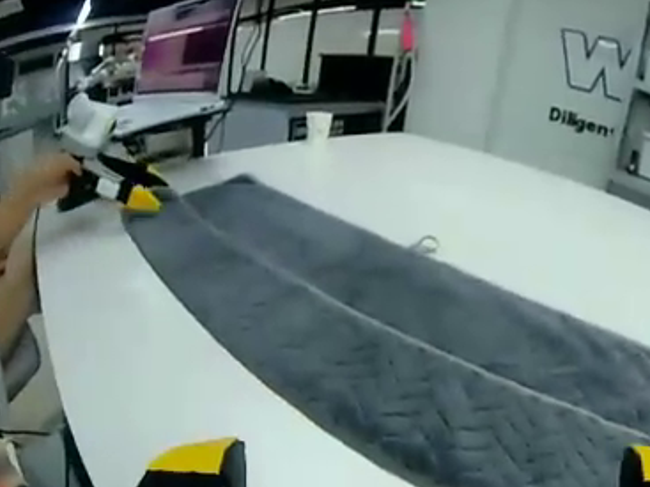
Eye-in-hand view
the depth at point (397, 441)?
Roughly 7.6 inches.

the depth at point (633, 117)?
Roughly 70.8 inches.

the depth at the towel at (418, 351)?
Roughly 10.5 inches.

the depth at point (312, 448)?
Roughly 7.8 inches.

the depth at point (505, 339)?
Roughly 10.9 inches.

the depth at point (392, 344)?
Roughly 10.8 inches.

